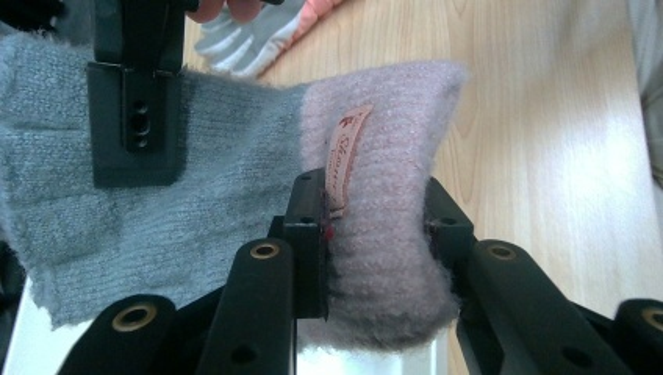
The small sewn label at [346, 157] lies at roughly 100 mm from the camera.
The spot at pixel [563, 103] lies at roughly 277 mm from the camera.
The spot at pixel [610, 261] lies at roughly 241 mm from the camera.
The spot at pixel [630, 121] lies at roughly 257 mm from the camera.
The spot at pixel [250, 117] lies at roughly 156 mm from the camera.
